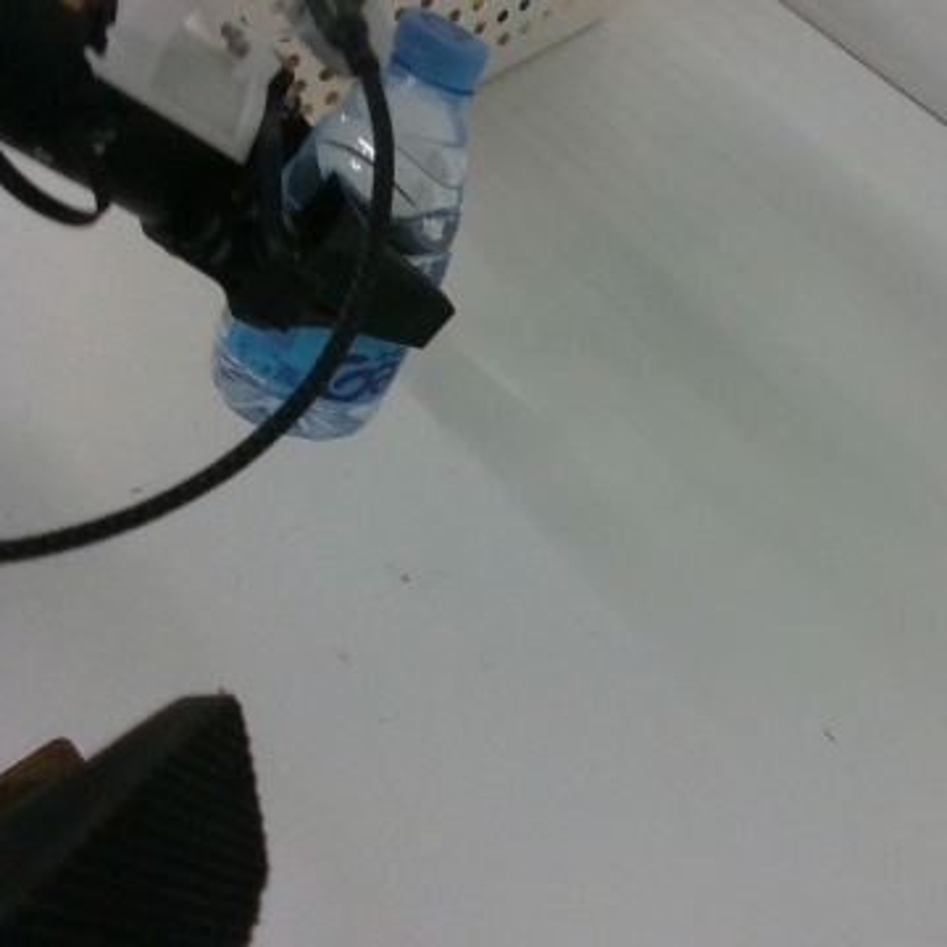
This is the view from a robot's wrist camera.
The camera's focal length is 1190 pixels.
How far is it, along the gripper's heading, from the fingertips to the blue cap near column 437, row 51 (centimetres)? 31.9 cm
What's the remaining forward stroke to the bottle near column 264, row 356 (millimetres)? 313 mm
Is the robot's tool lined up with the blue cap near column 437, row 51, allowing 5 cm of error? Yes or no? no
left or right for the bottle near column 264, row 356 left
